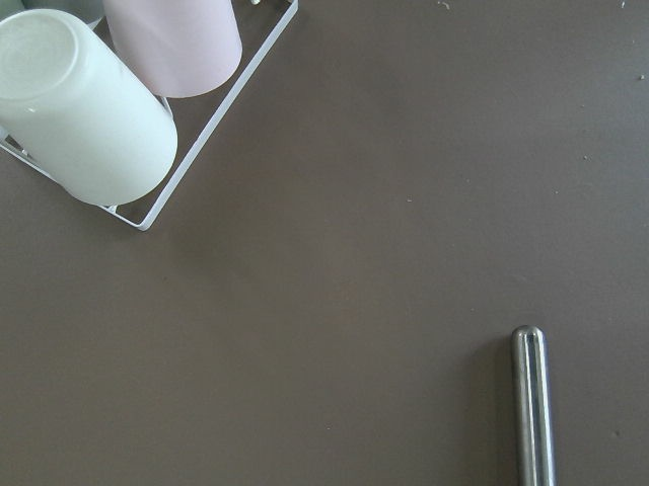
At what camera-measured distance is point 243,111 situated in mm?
379

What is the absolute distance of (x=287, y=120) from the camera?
0.381 metres

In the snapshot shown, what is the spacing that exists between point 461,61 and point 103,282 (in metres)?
0.340

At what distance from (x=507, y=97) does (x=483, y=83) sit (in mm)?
24

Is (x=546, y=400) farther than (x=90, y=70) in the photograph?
Yes

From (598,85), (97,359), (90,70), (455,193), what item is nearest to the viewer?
(90,70)

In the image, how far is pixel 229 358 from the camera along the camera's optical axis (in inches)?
13.61

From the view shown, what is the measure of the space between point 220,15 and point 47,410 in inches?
11.34

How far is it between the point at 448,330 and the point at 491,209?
105 mm

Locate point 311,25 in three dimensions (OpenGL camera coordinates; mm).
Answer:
(-11, 186, -397)

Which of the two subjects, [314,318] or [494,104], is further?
[494,104]

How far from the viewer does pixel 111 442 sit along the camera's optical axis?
329mm

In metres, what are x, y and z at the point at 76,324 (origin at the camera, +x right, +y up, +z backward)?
(-0.180, -0.057, -0.342)

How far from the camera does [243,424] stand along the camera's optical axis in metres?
0.338

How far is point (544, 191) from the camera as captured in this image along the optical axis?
0.387 metres

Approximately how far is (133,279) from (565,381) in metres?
0.336

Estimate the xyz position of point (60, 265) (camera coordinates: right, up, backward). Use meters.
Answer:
(-0.195, -0.015, -0.348)

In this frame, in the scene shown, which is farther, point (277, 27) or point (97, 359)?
point (277, 27)

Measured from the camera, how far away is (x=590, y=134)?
15.72 inches

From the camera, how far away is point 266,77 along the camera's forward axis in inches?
15.19

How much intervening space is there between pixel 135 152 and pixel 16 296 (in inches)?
6.88

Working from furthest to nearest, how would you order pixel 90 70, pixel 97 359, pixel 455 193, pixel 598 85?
pixel 598 85
pixel 455 193
pixel 97 359
pixel 90 70

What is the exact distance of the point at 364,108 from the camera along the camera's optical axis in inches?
15.26
